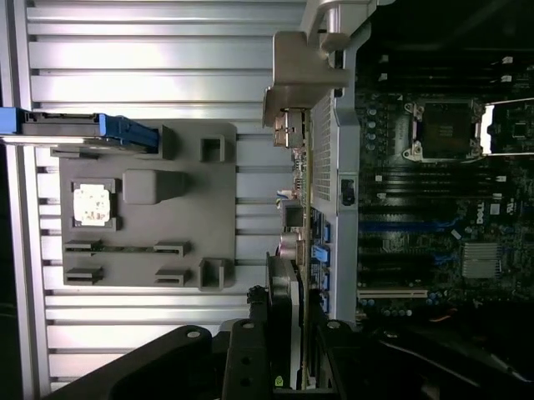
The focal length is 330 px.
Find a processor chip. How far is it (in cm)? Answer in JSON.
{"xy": [92, 203], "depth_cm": 39.1}
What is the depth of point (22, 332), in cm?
42.6
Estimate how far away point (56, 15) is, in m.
0.39
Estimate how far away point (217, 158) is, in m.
0.38
